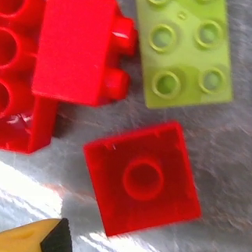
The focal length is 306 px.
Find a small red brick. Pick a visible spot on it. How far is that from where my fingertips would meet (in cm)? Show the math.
Where the fingertips would meet: pixel (169, 233), depth ≈ 9.3 cm
Small red brick: pixel (143, 179), depth ≈ 10.3 cm
Forward = object depth − fingertip depth = 10.3 − 9.3 = 1.0 cm
Right of the fingertips ≈ -0.9 cm
Down from the fingertips ≈ -1.4 cm
Distance = √(forward² + right² + down²) = √(1.0² + (-0.9)² + (-1.4)²) = 1.9 cm
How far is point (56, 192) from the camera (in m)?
0.121
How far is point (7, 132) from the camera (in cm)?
10.6
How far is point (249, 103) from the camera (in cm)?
12.0
